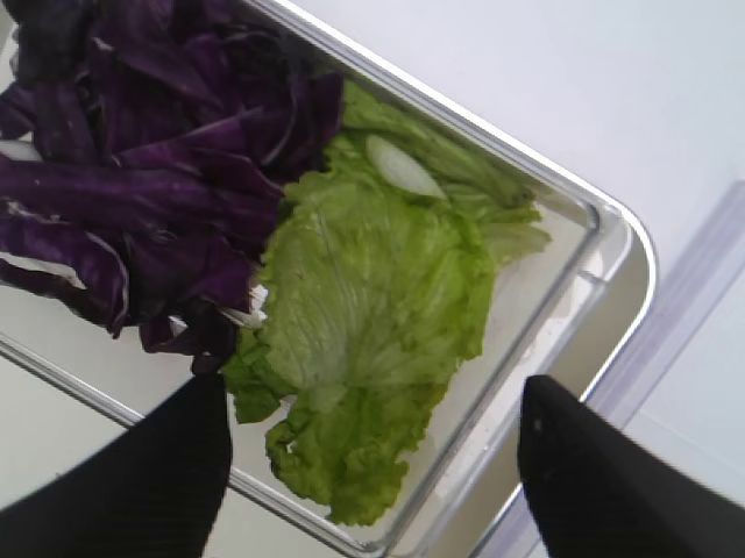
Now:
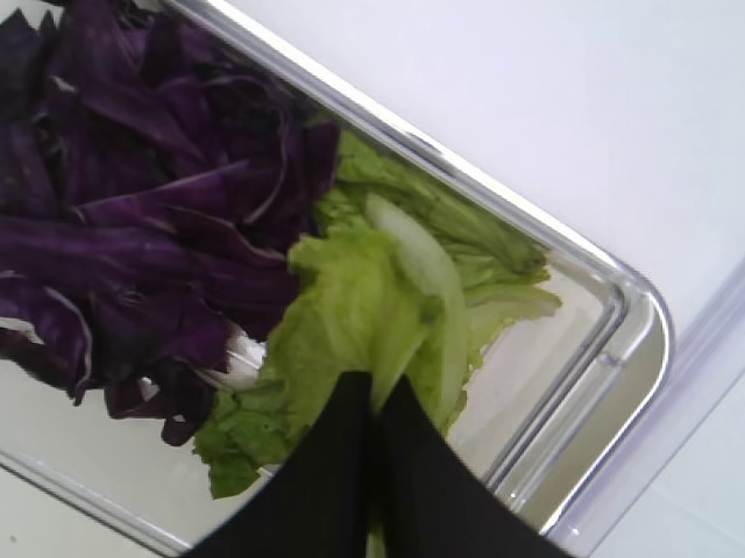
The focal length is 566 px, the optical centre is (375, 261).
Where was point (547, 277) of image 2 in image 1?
[536, 214]
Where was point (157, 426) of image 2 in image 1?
[187, 361]
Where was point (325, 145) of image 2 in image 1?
[331, 94]
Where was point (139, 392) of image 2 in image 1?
[169, 328]
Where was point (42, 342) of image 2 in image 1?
[84, 286]
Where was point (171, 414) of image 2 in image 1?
[200, 349]
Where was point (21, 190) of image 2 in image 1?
[66, 141]
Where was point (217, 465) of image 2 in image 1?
[241, 394]
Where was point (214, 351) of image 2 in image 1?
[237, 289]
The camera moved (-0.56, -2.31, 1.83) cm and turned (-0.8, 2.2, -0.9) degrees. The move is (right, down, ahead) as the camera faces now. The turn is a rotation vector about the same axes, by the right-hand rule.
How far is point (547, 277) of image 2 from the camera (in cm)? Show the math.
In image 1: (536, 214)
Lens distortion: small
With the camera's turn undone = (536, 214) rotated by (0.8, -2.2, 0.9) degrees = (514, 209)
Parallax in y = 209 - 277 = -68 px
Pixels from centre = 209 - 261 = -52 px
Depth = (focal length * move down - pixels from centre * move ahead) / parallax = (566 * (-2.31) - (-52) * 1.83) / (-68) = (-1307.46 - (-95.16)) / (-68) = -1212.3 / (-68) = 17.8 cm
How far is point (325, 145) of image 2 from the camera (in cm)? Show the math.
In image 1: (331, 94)
Lens distortion: small
With the camera's turn undone = (331, 94) rotated by (0.8, -2.2, 0.9) degrees = (312, 84)
Parallax in y = 84 - 145 = -61 px
Pixels from centre = 84 - 261 = -177 px
Depth = (focal length * move down - pixels from centre * move ahead) / parallax = (566 * (-2.31) - (-177) * 1.83) / (-61) = (-1307.46 - (-323.91)) / (-61) = -983.55 / (-61) = 16.1 cm
